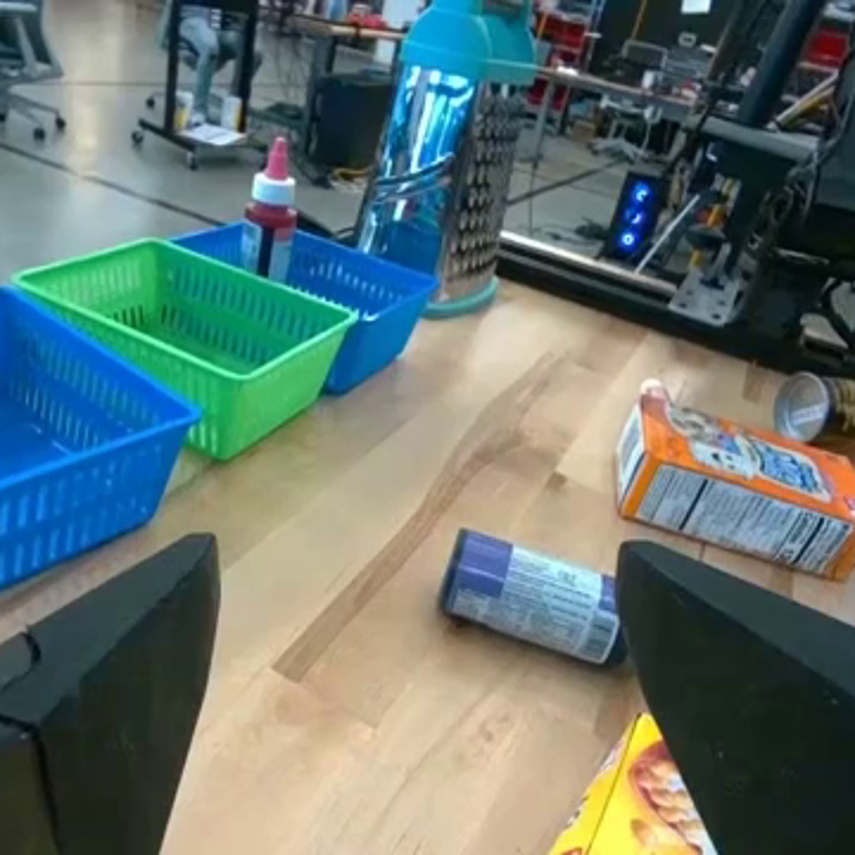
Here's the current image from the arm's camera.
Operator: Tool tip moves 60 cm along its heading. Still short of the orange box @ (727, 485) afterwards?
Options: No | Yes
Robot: No
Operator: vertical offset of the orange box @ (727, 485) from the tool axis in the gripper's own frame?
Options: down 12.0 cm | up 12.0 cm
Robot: down 12.0 cm
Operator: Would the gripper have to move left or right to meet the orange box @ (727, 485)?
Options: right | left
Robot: right
